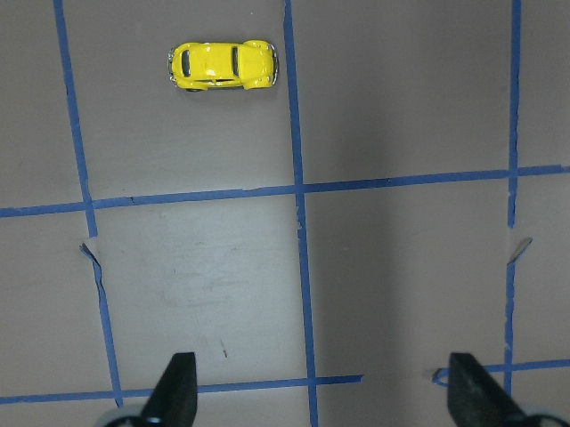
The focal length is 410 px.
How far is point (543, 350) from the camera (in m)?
0.505
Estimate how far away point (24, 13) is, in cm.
43.7
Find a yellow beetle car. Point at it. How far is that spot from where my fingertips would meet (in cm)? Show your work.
Where the fingertips would meet: pixel (319, 363), depth ≈ 16.0 cm
Yellow beetle car: pixel (248, 64), depth ≈ 42.1 cm
Ahead = object depth − fingertip depth = 42.1 − 16.0 = 26.1 cm
Right of the fingertips ≈ -5.3 cm
Down from the fingertips ≈ -21.1 cm
Straight-line distance = √(ahead² + right² + down²) = √(26.1² + (-5.3)² + (-21.1)²) = 34.0 cm
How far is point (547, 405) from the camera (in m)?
0.518
